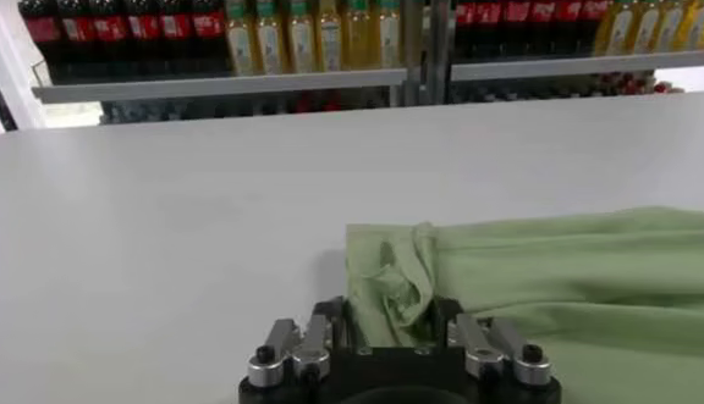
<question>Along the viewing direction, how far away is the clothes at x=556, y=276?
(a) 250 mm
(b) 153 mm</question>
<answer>a</answer>
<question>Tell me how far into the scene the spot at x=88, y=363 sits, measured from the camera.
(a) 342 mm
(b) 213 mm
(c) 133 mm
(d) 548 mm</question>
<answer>b</answer>
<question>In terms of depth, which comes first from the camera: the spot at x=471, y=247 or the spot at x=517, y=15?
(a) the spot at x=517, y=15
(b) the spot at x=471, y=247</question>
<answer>b</answer>
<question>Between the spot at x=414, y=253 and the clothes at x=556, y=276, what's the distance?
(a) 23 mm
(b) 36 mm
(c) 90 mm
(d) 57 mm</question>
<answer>c</answer>
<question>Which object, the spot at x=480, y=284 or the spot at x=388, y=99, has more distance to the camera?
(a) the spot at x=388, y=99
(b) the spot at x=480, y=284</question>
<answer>a</answer>
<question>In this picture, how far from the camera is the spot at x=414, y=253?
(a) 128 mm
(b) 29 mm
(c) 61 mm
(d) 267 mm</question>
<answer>d</answer>
